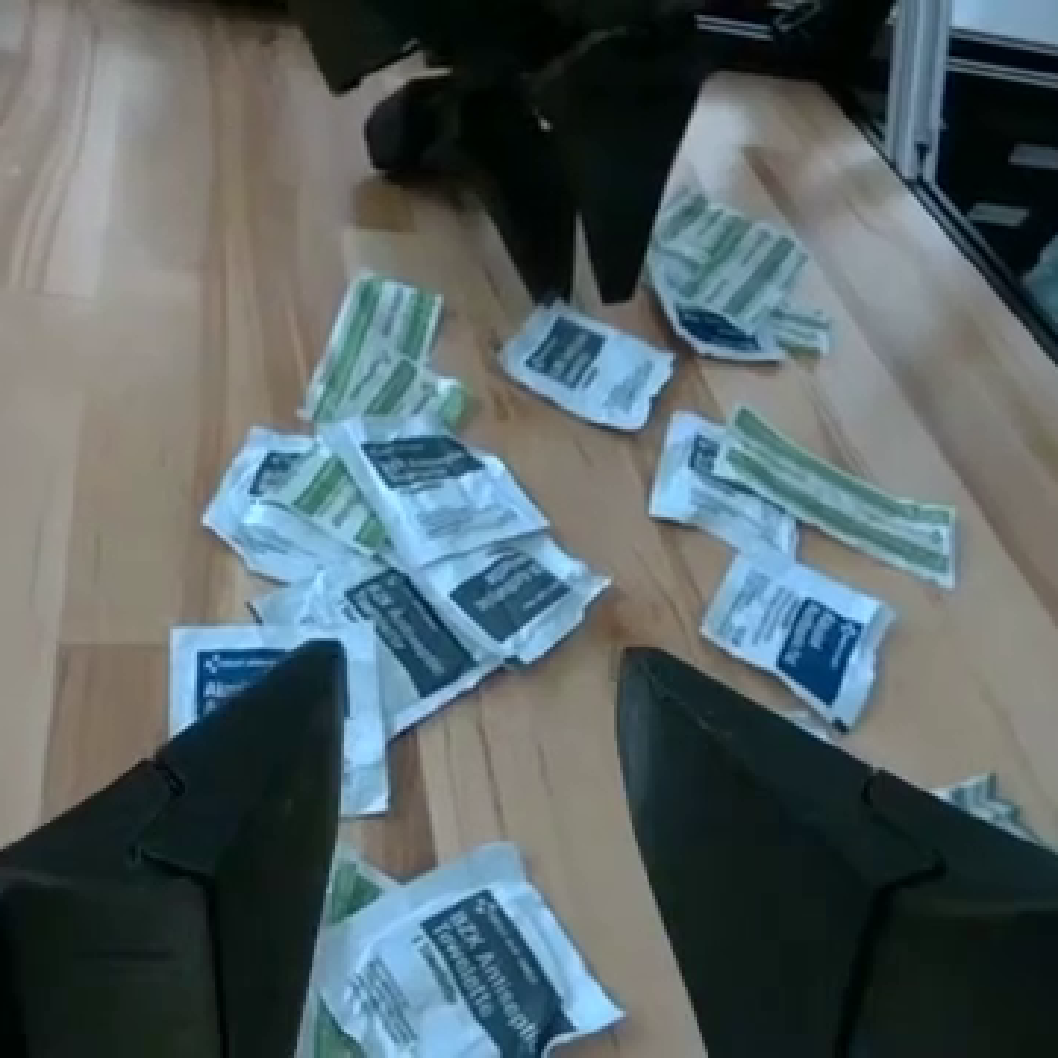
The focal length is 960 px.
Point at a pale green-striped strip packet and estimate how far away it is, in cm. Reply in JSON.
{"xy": [883, 524], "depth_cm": 32.2}
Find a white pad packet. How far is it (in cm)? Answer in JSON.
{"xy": [451, 968], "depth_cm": 20.0}
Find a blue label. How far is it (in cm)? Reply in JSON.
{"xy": [824, 636], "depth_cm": 28.3}
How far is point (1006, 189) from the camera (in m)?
0.64
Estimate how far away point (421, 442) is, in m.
0.30
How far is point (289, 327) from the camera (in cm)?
33.0
